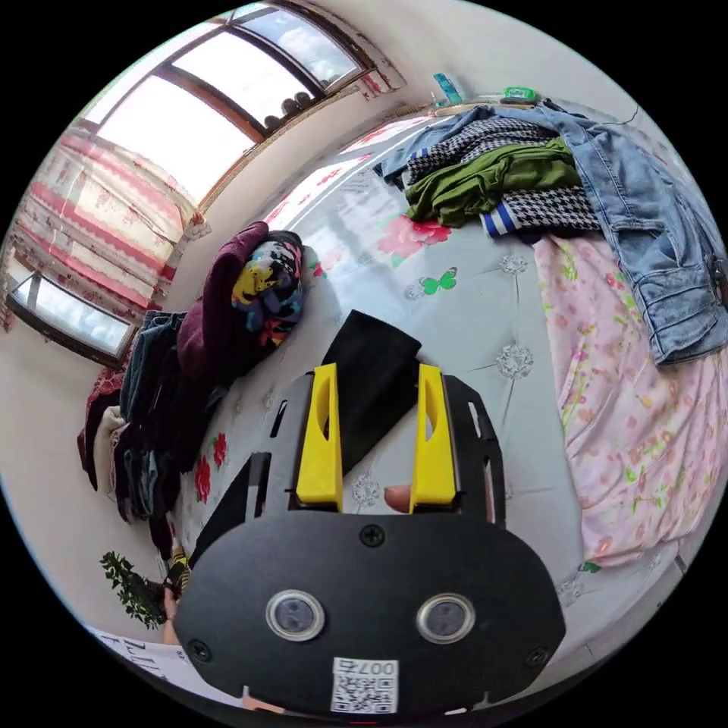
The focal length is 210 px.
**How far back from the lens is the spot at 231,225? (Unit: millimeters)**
1148

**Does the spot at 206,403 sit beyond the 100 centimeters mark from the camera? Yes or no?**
no

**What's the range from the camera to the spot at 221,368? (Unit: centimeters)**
39.2

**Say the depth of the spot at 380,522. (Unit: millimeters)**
47

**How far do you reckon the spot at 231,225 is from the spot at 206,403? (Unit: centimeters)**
141.7

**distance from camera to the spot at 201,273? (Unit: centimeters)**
124.5

